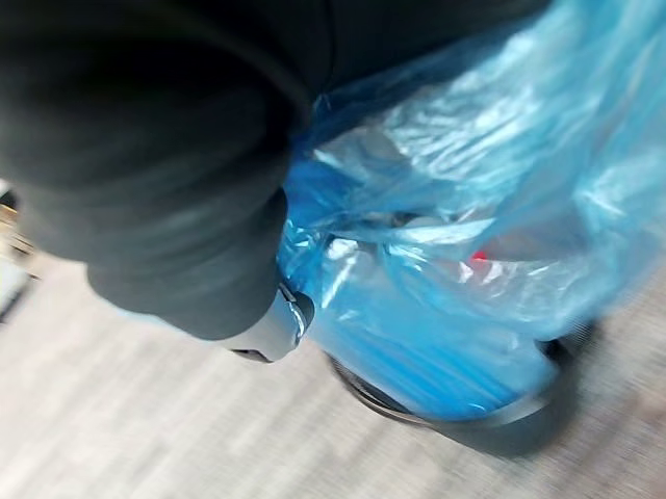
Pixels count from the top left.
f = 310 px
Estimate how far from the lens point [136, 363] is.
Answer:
Roughly 0.942 m
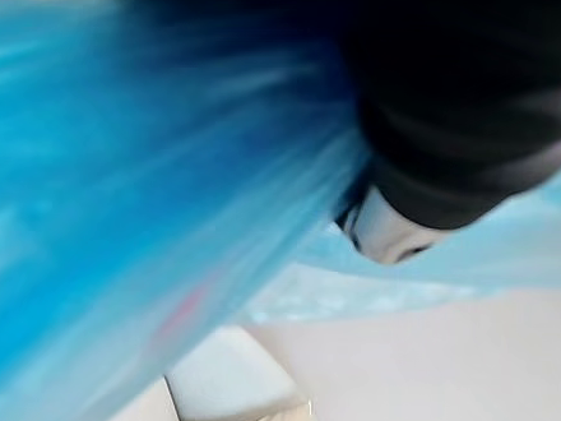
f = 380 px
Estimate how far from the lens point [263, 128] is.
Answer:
Roughly 0.075 m
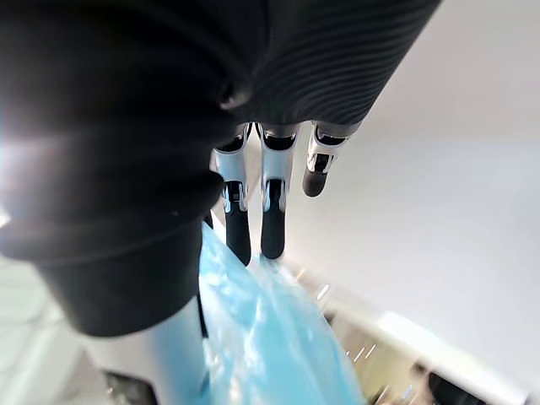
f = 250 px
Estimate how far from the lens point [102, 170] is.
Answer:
Roughly 0.047 m
